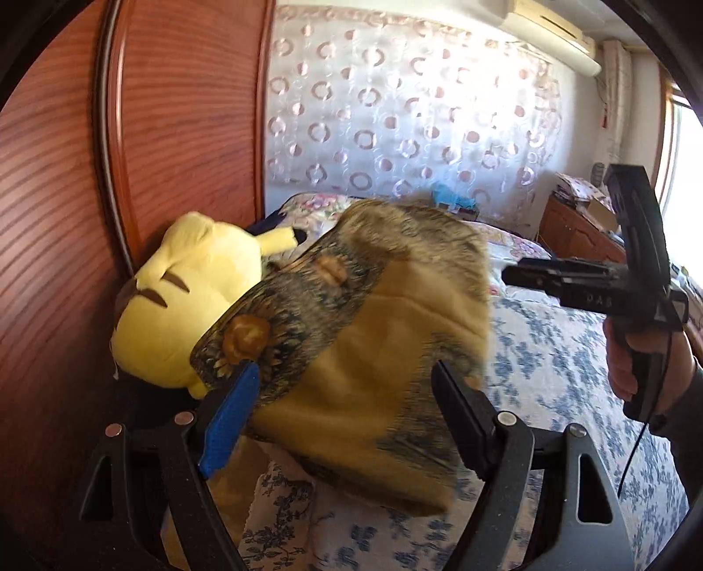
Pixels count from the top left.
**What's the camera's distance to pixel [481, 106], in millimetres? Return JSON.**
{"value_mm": 1318}

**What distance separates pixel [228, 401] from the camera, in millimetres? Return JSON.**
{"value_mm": 78}

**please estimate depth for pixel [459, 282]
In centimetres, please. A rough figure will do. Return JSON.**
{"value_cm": 22}

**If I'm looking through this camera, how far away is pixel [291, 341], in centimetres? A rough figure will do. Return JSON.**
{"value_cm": 15}

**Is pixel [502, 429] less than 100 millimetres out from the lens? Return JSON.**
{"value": true}

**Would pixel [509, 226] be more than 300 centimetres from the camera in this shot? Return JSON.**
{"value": false}

